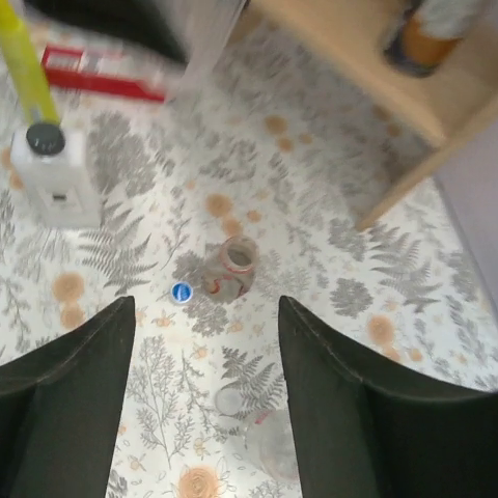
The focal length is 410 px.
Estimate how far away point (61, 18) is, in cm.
19.8
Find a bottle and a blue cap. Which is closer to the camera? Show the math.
Bottle: pixel (9, 28), depth ~ 44.8 cm
Blue cap: pixel (183, 293), depth ~ 53.1 cm
Compare the depths: 44.8 < 53.1
Closer to the camera: bottle
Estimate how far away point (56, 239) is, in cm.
55.0
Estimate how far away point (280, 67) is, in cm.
71.7
